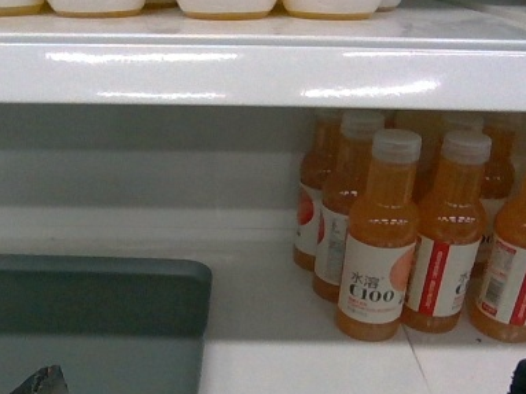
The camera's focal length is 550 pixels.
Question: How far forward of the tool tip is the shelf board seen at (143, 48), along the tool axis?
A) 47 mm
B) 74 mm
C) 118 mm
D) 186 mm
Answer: D

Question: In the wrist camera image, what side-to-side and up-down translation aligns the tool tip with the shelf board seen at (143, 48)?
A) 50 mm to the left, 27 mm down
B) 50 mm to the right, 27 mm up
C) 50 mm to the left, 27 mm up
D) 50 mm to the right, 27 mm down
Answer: C

